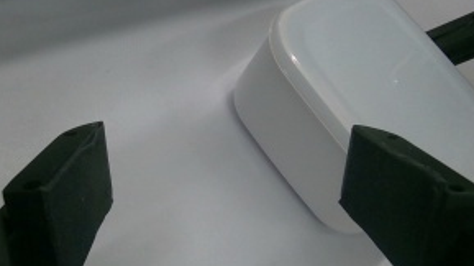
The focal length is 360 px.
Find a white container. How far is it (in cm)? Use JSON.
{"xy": [350, 68], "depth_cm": 17.6}
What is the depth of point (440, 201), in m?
0.074
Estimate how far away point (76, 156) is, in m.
0.084
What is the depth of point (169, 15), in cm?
23.1
